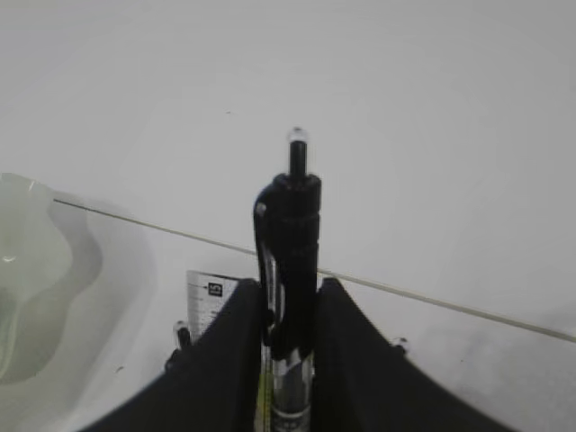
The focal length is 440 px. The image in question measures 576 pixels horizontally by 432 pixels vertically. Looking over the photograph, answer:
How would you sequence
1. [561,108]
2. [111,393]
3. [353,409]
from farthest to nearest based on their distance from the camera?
[561,108] → [111,393] → [353,409]

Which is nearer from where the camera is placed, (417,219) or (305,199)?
(305,199)

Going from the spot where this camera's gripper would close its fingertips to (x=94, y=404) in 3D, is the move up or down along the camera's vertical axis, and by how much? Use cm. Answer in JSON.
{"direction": "down", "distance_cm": 9.4}

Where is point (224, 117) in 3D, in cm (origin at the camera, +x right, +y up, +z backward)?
(-6.8, 8.5, -45.8)

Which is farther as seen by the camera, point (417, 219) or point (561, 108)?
point (561, 108)

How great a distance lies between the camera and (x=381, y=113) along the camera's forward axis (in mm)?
447

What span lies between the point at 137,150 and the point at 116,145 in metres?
0.025

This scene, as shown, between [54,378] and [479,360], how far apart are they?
0.257 metres

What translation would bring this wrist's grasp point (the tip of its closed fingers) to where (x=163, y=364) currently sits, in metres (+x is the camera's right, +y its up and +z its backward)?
(-0.077, -0.077, -0.154)

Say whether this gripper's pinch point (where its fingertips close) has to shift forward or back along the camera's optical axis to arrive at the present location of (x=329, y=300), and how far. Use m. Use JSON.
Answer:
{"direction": "back", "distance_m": 0.020}

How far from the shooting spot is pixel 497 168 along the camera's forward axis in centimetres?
38.0

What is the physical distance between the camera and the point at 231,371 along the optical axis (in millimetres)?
76

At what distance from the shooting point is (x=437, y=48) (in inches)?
20.98

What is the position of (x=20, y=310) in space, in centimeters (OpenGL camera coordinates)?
(-18.3, -7.5, -30.2)

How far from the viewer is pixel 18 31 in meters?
0.636

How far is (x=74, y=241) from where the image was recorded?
1.149 feet

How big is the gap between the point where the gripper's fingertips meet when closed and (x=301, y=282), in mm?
15

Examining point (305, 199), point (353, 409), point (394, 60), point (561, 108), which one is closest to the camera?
point (353, 409)

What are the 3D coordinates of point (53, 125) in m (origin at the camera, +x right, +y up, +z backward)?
(-0.247, 0.077, -0.465)

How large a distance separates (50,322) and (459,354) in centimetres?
26.3

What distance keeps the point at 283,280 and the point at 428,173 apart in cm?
30.3

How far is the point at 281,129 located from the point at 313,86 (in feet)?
0.271

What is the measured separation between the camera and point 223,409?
64 millimetres

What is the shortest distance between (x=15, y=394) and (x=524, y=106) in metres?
0.480

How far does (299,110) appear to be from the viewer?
1.508ft

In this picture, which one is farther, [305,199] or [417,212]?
[417,212]

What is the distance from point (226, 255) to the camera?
1.088 feet
